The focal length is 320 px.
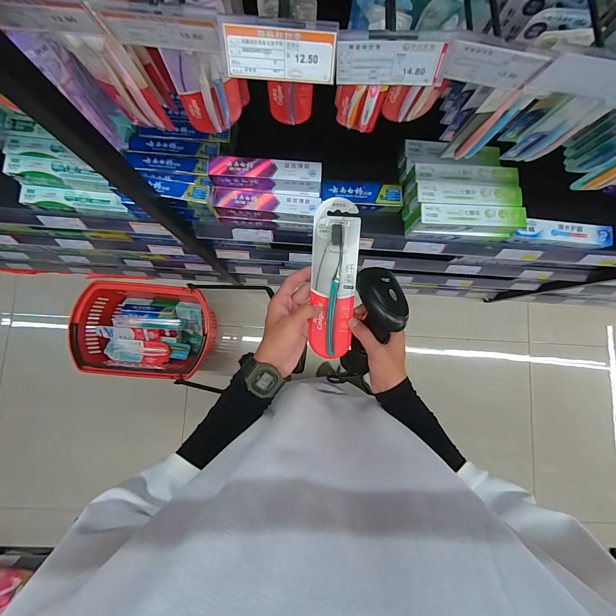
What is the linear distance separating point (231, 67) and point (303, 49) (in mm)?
67

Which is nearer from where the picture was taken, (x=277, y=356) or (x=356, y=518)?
(x=356, y=518)

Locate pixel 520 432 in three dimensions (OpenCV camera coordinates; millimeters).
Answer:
(1001, 580, 1523)

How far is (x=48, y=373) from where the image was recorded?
154.8 centimetres

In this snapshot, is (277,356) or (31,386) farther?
(31,386)

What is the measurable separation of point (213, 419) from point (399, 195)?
593 mm

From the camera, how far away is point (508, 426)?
1545 mm

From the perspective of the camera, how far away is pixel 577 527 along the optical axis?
345 mm

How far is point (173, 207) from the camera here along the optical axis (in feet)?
2.12

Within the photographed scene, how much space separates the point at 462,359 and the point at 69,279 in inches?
80.25

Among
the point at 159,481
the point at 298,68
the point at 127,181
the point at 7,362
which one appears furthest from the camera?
the point at 7,362

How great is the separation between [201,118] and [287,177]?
0.612 feet

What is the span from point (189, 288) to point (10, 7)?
2.972 feet

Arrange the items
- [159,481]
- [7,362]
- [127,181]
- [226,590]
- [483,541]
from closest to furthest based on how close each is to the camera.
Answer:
[226,590] < [483,541] < [159,481] < [127,181] < [7,362]

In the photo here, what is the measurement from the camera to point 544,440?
173.2cm

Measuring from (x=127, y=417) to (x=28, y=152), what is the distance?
60.03 inches

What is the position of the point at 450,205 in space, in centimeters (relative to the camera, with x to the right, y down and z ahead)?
(29.7, -21.5, 65.1)

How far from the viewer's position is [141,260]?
113.5cm

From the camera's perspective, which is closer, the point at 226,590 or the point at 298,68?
the point at 226,590

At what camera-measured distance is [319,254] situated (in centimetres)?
43.9

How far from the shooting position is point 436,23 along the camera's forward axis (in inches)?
13.45

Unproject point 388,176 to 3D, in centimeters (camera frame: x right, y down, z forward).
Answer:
(22.0, -35.9, 84.7)

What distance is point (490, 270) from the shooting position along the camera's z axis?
950mm
